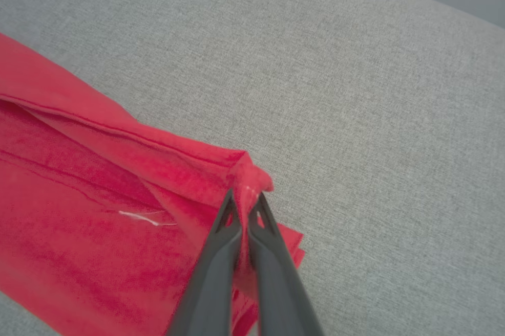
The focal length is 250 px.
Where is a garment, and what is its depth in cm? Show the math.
Location: (36, 203)
Edge pixels: (7, 295), (111, 99)
Apparent size = sqrt((111 - 7)^2 + (295 - 99)^2) = 222 px
True size ≈ 15.0 cm
Depth = focal length * true size / apparent size = 250 * 15.0 / 222 = 16.9 cm
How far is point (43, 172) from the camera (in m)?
0.18
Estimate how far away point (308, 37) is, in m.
0.21
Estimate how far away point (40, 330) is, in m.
0.16
